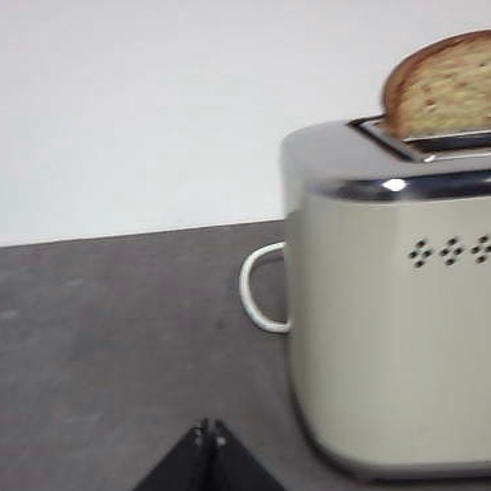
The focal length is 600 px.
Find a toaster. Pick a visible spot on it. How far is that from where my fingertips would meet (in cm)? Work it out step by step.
Where the fingertips would meet: pixel (208, 441), depth: about 13.3 cm
Toaster: pixel (465, 345), depth: about 28.9 cm
Forward = object depth - fingertip depth = 28.9 - 13.3 = 15.6 cm
Right of the fingertips: about 12.3 cm
Down from the fingertips: about -1.4 cm
Straight-line distance = sqrt(forward^2 + right^2 + down^2) = sqrt(15.6^2 + 12.3^2 + (-1.4)^2) = 19.9 cm
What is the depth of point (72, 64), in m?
0.697
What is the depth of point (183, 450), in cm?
11.4
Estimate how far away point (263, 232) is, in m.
0.751
